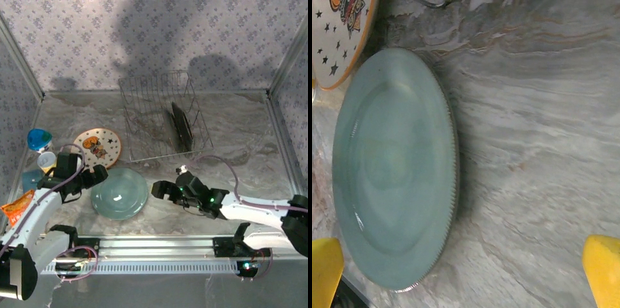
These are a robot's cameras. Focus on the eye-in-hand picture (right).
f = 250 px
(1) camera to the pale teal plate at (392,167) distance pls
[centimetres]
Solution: It's roughly 25.3 centimetres from the lens.
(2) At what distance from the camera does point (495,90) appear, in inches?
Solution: 6.8 inches, roughly.
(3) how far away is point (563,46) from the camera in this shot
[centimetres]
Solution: Point (563,46) sits about 14.1 centimetres away.
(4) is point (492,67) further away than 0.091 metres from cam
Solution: yep
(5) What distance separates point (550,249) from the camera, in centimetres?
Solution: Point (550,249) sits about 14.3 centimetres away.
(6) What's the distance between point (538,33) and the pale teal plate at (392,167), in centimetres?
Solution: It's about 17.9 centimetres.
